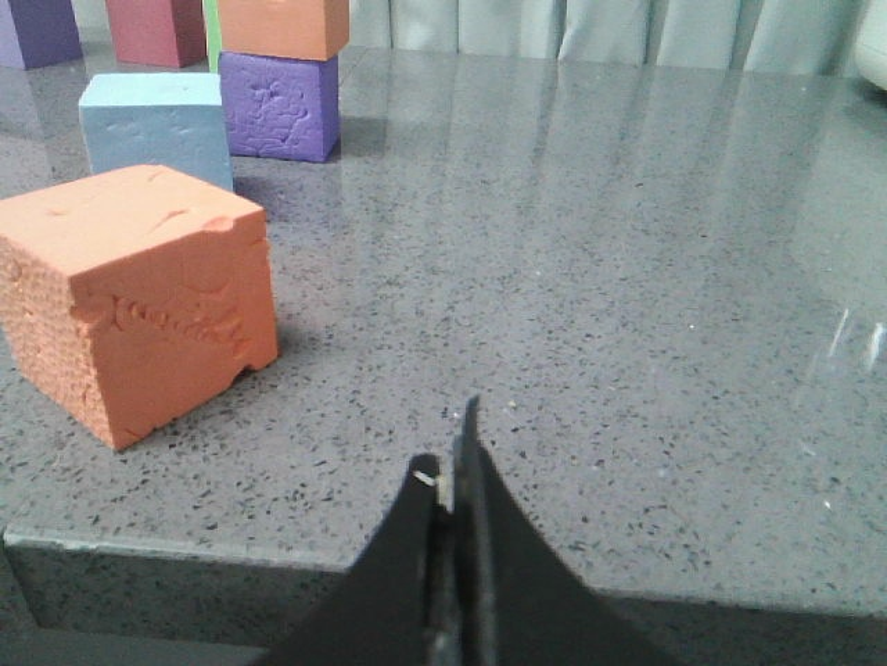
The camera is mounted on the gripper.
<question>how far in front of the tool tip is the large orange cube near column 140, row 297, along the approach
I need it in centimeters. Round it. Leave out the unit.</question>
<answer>8</answer>
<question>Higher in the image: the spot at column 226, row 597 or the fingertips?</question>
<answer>the fingertips</answer>
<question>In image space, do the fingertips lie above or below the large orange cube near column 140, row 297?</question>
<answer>below</answer>
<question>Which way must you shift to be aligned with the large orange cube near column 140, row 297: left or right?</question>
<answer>left</answer>
